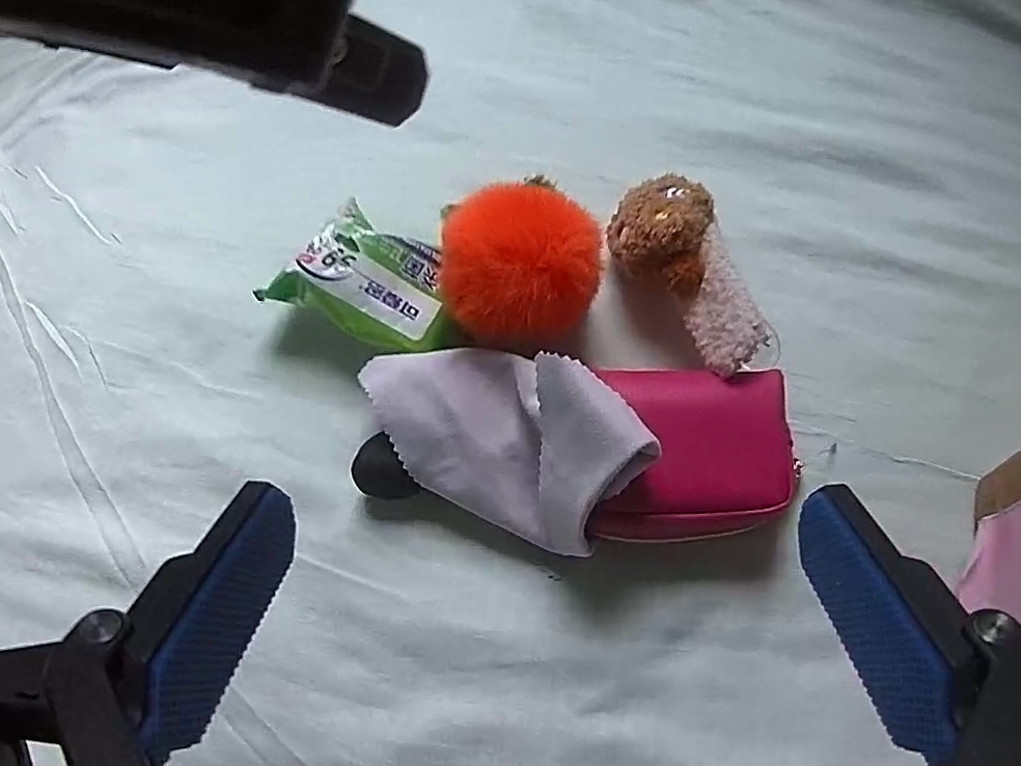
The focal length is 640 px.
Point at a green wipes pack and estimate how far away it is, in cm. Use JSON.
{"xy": [370, 281], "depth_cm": 29.2}
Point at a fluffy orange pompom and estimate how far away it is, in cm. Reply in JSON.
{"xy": [520, 267], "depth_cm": 26.4}
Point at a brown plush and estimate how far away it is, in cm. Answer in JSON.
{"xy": [658, 225], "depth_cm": 29.2}
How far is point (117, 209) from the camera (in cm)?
37.3
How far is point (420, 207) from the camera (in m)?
0.359
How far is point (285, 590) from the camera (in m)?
0.253
